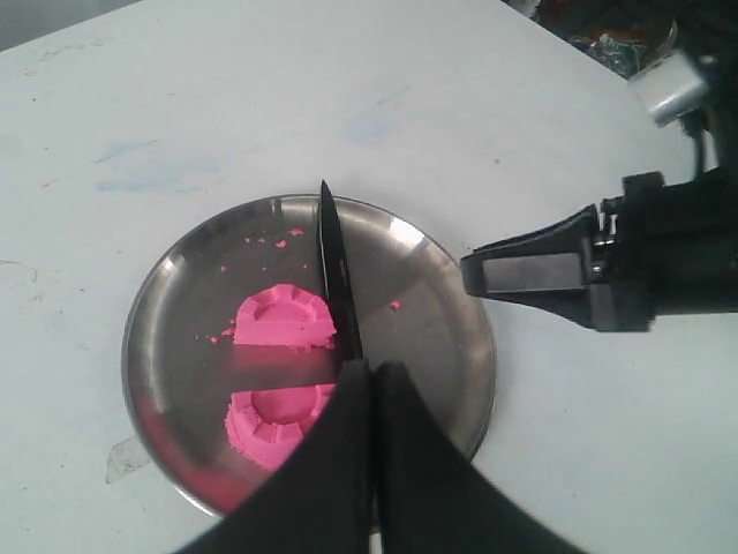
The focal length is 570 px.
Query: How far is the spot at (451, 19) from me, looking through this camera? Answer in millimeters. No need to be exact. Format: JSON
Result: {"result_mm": 714}
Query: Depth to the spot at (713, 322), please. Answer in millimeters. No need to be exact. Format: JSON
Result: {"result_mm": 492}
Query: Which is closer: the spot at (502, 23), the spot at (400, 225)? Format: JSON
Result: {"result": "spot at (400, 225)"}
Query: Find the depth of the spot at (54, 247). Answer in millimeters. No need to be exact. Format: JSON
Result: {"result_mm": 431}
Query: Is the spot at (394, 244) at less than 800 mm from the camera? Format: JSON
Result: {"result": true}
